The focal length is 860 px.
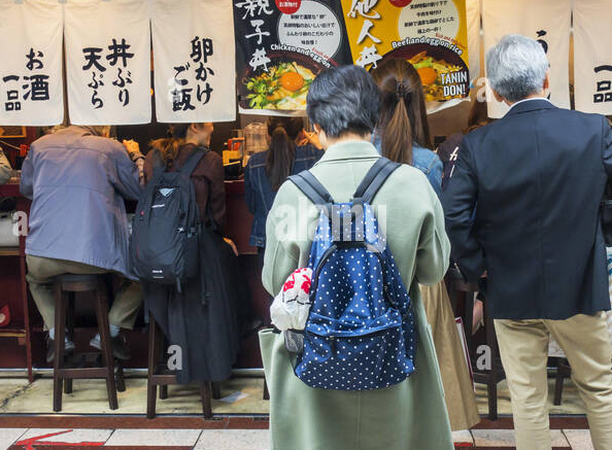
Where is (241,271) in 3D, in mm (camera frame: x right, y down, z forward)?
(-470, 345, 6359)

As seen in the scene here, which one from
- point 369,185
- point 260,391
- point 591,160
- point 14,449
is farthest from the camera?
point 260,391

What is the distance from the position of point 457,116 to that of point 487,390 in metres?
3.12

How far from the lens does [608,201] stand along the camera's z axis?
12.8 ft

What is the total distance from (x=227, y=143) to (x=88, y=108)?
2.00 meters

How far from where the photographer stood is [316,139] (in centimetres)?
309

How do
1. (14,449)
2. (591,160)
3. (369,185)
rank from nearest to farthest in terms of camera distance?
1. (369,185)
2. (591,160)
3. (14,449)

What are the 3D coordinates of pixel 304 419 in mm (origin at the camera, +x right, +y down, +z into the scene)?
(-5, 667, 2926)

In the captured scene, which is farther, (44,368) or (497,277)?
(44,368)

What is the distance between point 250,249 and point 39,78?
1899 millimetres

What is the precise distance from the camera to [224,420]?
5708 mm

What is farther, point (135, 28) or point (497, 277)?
point (135, 28)

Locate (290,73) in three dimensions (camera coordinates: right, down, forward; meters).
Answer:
(-0.10, -1.02, 5.92)

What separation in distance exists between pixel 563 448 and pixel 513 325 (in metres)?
1.39

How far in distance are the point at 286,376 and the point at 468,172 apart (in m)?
1.47

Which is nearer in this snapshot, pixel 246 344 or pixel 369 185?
pixel 369 185

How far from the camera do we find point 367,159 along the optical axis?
2.95 metres

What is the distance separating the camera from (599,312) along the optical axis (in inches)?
153

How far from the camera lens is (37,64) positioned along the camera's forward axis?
6064mm

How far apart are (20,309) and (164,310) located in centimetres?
167

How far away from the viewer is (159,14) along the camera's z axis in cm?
598

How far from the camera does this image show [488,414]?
558 centimetres

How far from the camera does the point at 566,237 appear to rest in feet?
12.5
